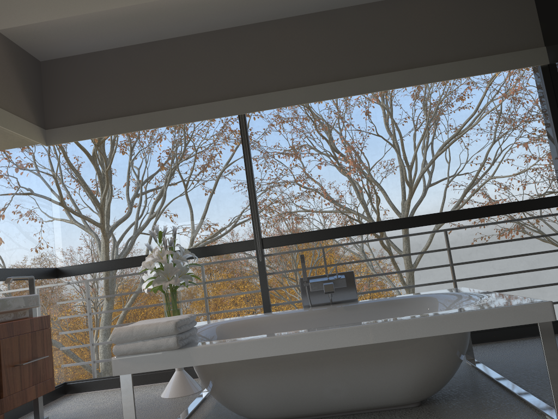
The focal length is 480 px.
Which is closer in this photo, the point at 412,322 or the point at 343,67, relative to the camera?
the point at 412,322

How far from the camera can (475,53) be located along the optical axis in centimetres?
412

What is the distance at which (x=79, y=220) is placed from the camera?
665 cm

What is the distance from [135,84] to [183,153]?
45.8 feet

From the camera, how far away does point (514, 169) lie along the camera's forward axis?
5924 mm

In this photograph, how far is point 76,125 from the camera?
4369mm

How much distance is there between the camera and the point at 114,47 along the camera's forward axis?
4.42m

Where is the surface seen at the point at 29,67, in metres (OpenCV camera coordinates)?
(-2.22, -1.22, 4.29)

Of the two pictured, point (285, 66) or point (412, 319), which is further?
point (285, 66)

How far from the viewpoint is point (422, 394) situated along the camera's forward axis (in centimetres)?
244

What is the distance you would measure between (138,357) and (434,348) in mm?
1383

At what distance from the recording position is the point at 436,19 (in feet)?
13.7

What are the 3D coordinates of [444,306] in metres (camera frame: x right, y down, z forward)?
(1.02, 0.63, 2.99)

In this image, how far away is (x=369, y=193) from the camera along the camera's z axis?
53.9ft

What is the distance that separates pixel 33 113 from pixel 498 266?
5.14 metres

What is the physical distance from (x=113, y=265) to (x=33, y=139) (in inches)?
50.6

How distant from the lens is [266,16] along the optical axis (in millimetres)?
4249

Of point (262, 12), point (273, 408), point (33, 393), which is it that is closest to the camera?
point (273, 408)

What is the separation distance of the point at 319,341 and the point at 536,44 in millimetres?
3414

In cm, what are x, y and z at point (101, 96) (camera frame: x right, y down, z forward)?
(-162, -98, 440)

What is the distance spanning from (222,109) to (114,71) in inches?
42.5

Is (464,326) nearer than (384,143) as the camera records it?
Yes

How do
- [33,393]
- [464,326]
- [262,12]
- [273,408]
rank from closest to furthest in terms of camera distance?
1. [464,326]
2. [273,408]
3. [33,393]
4. [262,12]
